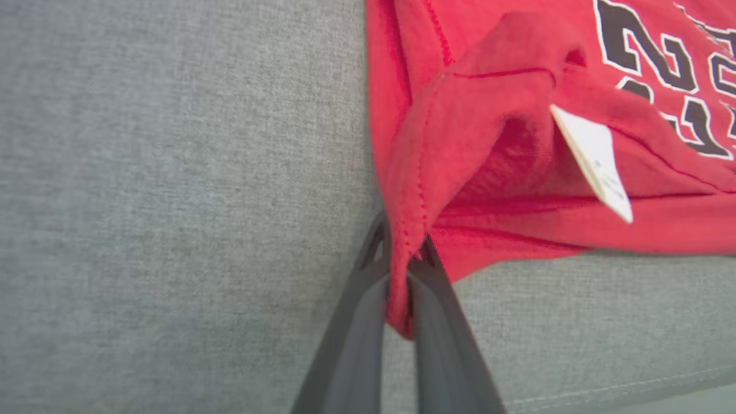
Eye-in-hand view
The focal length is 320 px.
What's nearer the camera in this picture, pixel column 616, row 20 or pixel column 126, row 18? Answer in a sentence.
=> Weighing pixel column 616, row 20 against pixel column 126, row 18 for camera distance, the nearer is pixel column 126, row 18.
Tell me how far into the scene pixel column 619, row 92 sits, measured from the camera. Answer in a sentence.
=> Pixel column 619, row 92 has a depth from the camera of 13.1 centimeters.
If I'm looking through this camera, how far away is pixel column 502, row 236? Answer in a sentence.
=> The camera's distance to pixel column 502, row 236 comes out to 12.8 centimeters.
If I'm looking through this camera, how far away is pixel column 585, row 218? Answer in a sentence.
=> Measured from the camera, pixel column 585, row 218 is 13.3 centimeters away.
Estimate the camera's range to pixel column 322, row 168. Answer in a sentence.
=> Pixel column 322, row 168 is at a depth of 11.2 centimeters.
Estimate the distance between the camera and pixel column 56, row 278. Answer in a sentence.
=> From the viewpoint of this photo, pixel column 56, row 278 is 9.2 centimeters away.
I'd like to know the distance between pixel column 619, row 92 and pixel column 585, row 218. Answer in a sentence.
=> As the crow flies, pixel column 619, row 92 to pixel column 585, row 218 is 5.7 centimeters.
